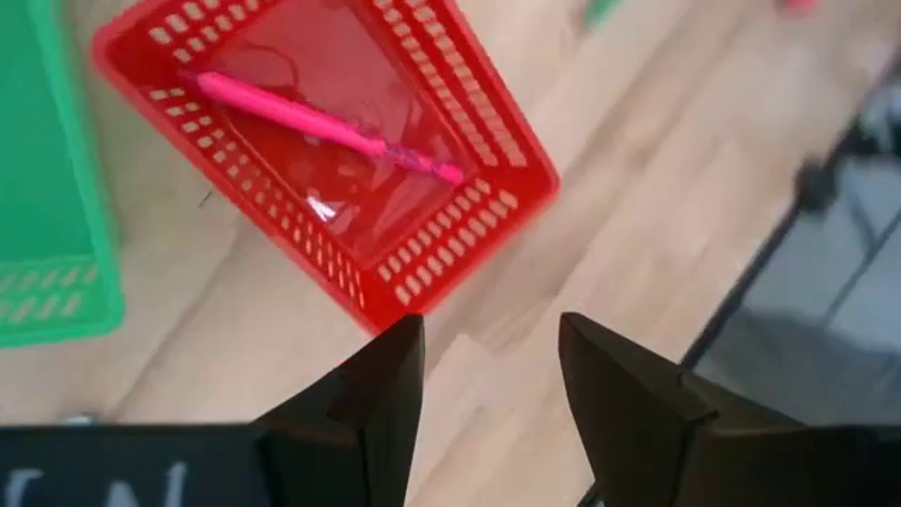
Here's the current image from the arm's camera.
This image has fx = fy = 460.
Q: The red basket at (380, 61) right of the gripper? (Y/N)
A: N.
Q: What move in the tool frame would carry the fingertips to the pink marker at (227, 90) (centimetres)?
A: Left 10.4 centimetres, up 5.6 centimetres, forward 10.2 centimetres.
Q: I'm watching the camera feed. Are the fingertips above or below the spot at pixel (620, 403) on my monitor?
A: Above.
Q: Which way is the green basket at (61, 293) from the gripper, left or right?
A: Left.
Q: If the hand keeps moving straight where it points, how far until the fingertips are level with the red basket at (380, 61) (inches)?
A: About 5.7 inches.
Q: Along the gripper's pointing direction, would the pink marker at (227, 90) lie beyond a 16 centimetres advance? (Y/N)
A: N.
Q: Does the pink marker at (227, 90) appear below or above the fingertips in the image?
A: Above.
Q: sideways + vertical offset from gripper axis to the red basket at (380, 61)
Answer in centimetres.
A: Left 4.6 centimetres, up 7.0 centimetres.
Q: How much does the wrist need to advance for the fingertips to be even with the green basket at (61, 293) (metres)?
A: About 0.064 metres.
